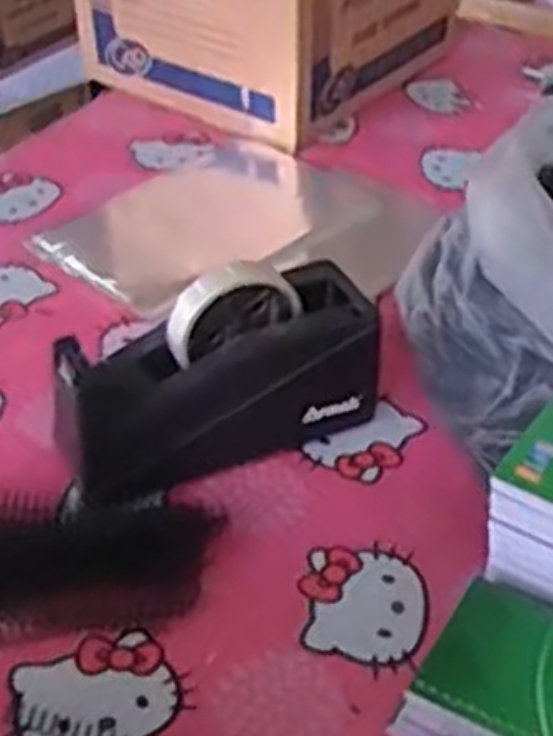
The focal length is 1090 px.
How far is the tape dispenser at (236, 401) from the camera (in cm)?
67.6
